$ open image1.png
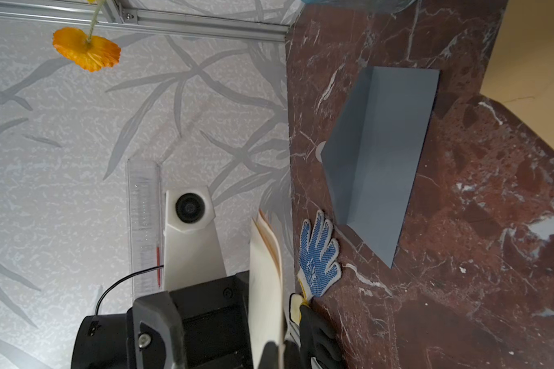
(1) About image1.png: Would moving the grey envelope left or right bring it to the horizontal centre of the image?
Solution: left
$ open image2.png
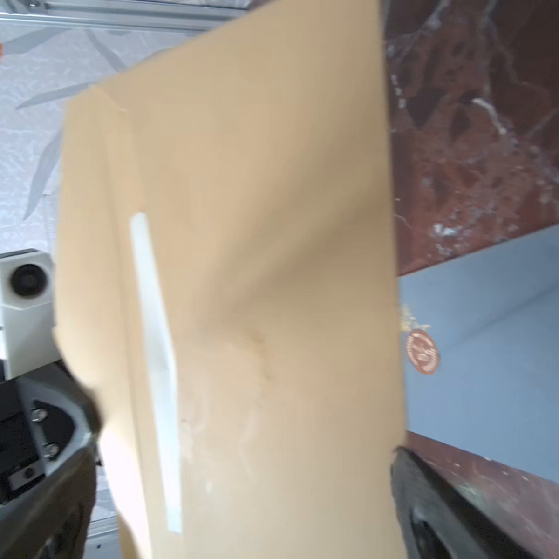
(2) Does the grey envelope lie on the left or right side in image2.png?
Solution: right
